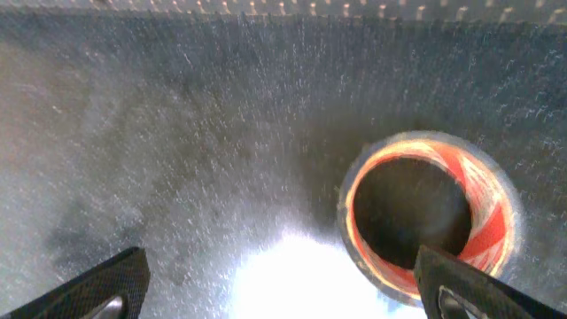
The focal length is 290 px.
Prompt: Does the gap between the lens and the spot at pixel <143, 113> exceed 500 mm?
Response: No.

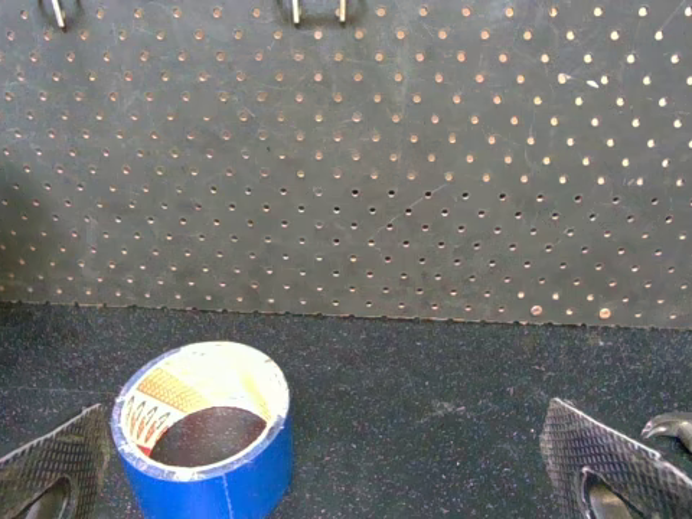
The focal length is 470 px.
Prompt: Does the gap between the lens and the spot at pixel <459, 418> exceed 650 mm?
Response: No.

